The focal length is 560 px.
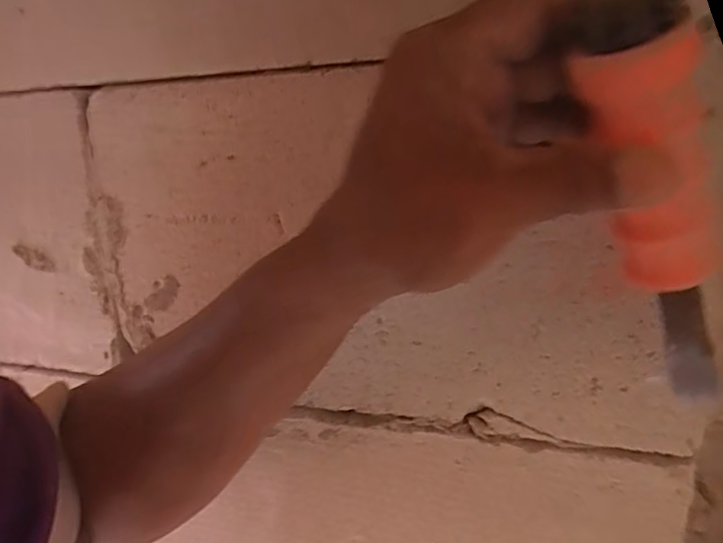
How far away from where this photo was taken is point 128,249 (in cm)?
36.5

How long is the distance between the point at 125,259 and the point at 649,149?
0.315 meters

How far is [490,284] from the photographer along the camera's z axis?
29.5 centimetres

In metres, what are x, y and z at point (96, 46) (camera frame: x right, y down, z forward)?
(-0.246, -0.209, 0.513)

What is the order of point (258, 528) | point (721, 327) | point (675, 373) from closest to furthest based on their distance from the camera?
1. point (675, 373)
2. point (721, 327)
3. point (258, 528)

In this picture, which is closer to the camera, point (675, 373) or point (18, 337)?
point (675, 373)

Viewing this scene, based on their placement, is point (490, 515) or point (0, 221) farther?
point (0, 221)

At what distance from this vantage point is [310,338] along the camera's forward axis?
0.241m

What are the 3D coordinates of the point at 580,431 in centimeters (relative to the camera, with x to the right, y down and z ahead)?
(11.6, 8.5, 30.3)

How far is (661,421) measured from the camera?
0.287 meters

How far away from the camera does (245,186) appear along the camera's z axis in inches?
12.81

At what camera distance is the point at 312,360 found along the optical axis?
0.844ft

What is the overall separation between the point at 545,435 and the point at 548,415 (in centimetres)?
1.3

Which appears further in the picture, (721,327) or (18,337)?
(18,337)

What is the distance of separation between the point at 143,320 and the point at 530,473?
0.261 metres

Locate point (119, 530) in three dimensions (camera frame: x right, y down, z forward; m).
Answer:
(-0.129, 0.138, 0.297)

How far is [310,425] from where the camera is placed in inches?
14.13

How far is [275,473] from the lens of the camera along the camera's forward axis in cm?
37.9

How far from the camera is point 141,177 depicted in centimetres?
34.5

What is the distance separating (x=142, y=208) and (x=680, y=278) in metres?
0.294

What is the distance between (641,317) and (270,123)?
0.708 ft

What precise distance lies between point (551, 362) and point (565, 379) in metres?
0.012

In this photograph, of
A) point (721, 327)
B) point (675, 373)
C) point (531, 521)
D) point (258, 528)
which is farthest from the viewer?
point (258, 528)
